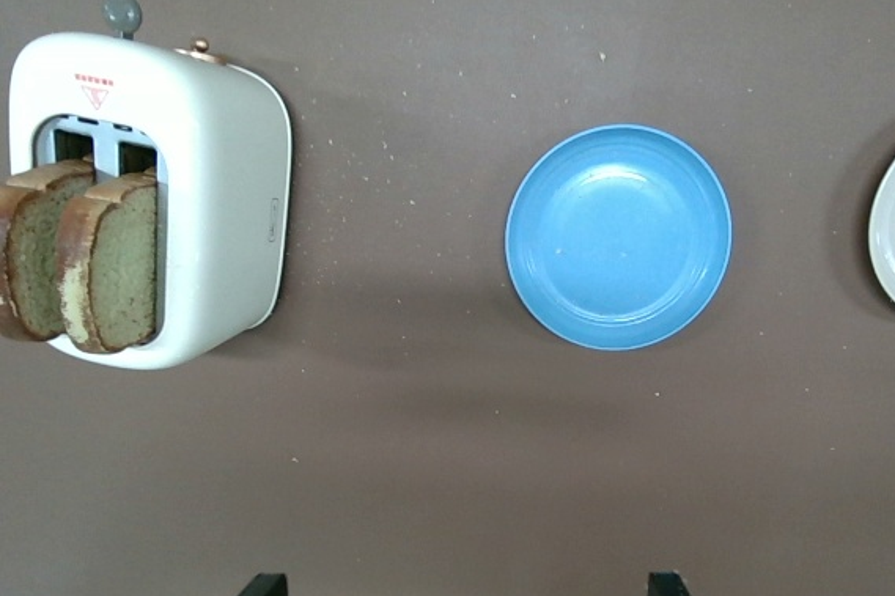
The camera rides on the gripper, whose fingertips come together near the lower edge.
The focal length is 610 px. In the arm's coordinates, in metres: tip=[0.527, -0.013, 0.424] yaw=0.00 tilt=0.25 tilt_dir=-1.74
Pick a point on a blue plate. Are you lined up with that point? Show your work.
Blue plate: pixel (620, 214)
Where the gripper would land: (515, 273)
Error right in the image ≈ 0.094 m
Error up in the image ≈ 0.050 m
Image right, in the arm's axes = (cos(yaw), sin(yaw)) = (cos(0.00), sin(0.00)) = (1.000, 0.000)
Image up, in the arm's axes = (-sin(yaw), cos(yaw)) = (0.000, 1.000)
Move = error right × image right + error up × image up = 0.094 × (1.000, 0.000) + 0.050 × (0.000, 1.000) = (0.094, 0.050) m
Target = tip + move = (0.527, -0.013) + (0.094, 0.050) = (0.621, 0.037) m
Length of the move = √(0.094² + 0.050²) = 0.106 m
Lined up (within 0.02 m)? 0.106 ≥ 0.02, so no
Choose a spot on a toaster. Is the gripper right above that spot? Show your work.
Toaster: pixel (137, 106)
Where the gripper would land: (515, 273)
Error right in the image ≈ -0.235 m
Error up in the image ≈ 0.140 m
Image right, in the arm's axes = (cos(yaw), sin(yaw)) = (cos(0.00), sin(0.00)) = (1.000, 0.000)
Image up, in the arm's axes = (-sin(yaw), cos(yaw)) = (0.000, 1.000)
Move = error right × image right + error up × image up = -0.235 × (1.000, 0.000) + 0.140 × (0.000, 1.000) = (-0.235, 0.140) m
Target = tip + move = (0.527, -0.013) + (-0.235, 0.140) = (0.292, 0.127) m
Length of the move = √((-0.235)² + 0.140²) = 0.274 m
Lined up (within 0.02 m)? 0.274 ≥ 0.02, so no
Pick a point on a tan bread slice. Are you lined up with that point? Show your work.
Tan bread slice: pixel (36, 195)
Where the gripper would land: (515, 273)
Error right in the image ≈ -0.276 m
Error up in the image ≈ 0.089 m
Image right, in the arm's axes = (cos(yaw), sin(yaw)) = (cos(0.00), sin(0.00)) = (1.000, 0.000)
Image up, in the arm's axes = (-sin(yaw), cos(yaw)) = (0.000, 1.000)
Move = error right × image right + error up × image up = -0.276 × (1.000, 0.000) + 0.089 × (0.000, 1.000) = (-0.276, 0.089) m
Target = tip + move = (0.527, -0.013) + (-0.276, 0.089) = (0.251, 0.076) m
Length of the move = √((-0.276)² + 0.089²) = 0.290 m
Lined up (within 0.02 m)? 0.290 ≥ 0.02, so no
